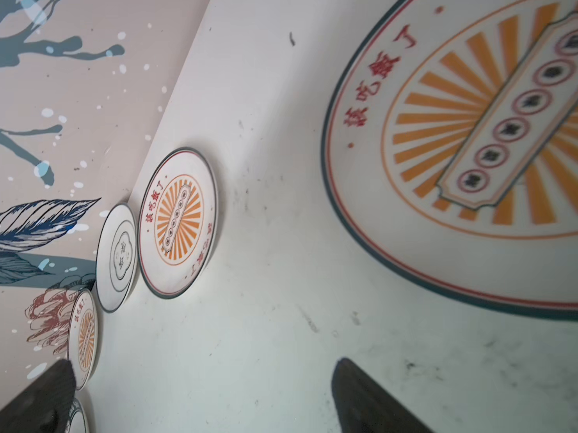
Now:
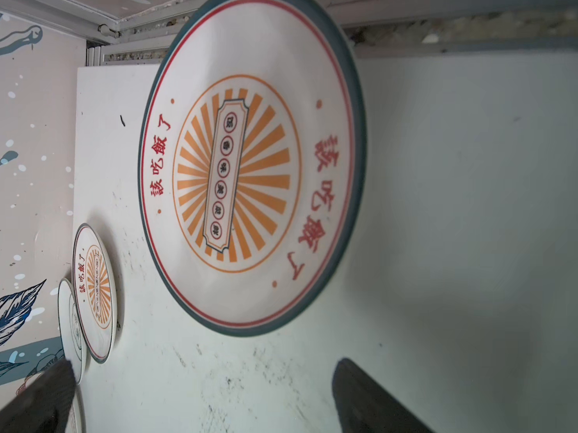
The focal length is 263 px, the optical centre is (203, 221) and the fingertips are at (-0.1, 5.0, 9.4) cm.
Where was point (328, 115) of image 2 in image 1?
out of view
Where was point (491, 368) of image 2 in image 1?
out of view
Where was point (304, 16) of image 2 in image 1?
out of view
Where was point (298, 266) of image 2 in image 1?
out of view
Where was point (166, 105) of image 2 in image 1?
[422, 15]
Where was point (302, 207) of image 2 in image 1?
out of view
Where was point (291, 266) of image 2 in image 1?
out of view
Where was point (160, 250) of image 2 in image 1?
[344, 190]
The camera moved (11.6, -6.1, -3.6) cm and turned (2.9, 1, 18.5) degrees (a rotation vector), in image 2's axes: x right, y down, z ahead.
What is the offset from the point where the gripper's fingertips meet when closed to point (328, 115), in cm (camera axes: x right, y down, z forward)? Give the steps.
Match in image 1: out of view, so can't triangulate
Depth ≈ 10.8 cm
Right of the camera ≈ 5.1 cm
Down from the camera ≈ -4.1 cm
Offset = (right, down, depth) − fingertips = (5.1, -4.1, 10.8) − (-0.1, 5.0, 9.4) = (5.2, -9.1, 1.4) cm
Between the fingers? no
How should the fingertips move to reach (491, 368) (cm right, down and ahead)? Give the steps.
Match in image 1: out of view, so can't triangulate
Depth ≈ 8.4 cm
Right of the camera ≈ 9.2 cm
Down from the camera ≈ 4.4 cm
Offset = (right, down, depth) − fingertips = (9.2, 4.4, 8.4) − (-0.1, 5.0, 9.4) = (9.3, -0.6, -1.0) cm
Between the fingers? no
